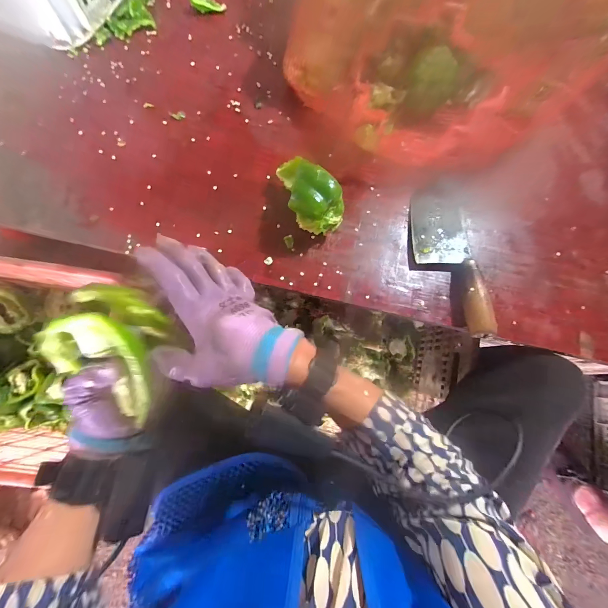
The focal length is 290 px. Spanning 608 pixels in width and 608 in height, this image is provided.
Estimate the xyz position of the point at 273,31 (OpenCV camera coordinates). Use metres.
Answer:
(-0.054, -0.490, 0.519)

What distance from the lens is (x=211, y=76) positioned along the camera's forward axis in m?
0.46

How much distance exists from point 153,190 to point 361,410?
38.9 cm

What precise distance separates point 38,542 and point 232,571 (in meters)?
0.15

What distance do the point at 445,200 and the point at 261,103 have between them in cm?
31.9

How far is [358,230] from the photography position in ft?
1.32

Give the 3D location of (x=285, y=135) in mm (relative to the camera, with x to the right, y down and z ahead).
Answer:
(-29, -257, 440)

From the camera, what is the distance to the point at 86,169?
1.316 feet

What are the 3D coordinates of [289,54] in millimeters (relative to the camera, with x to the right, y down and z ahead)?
(-22, -372, 431)

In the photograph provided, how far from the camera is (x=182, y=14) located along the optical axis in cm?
50.8

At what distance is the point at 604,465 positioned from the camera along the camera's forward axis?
2.096 feet

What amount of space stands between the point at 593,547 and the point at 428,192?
2.784 ft

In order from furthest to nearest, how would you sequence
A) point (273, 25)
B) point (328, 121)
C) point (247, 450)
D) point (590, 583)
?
1. point (590, 583)
2. point (273, 25)
3. point (328, 121)
4. point (247, 450)

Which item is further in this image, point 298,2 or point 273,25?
point 273,25

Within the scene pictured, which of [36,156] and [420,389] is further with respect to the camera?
[420,389]

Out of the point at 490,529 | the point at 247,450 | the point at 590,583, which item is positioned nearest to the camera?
the point at 490,529

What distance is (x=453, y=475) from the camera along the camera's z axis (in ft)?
0.78

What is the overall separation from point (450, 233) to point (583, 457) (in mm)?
708

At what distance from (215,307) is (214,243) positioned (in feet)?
0.54

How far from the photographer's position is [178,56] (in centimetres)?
47.1

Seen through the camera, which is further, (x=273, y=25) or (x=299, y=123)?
(x=273, y=25)

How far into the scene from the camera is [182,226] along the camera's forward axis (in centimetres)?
38.4

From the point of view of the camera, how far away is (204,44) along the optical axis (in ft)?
1.60
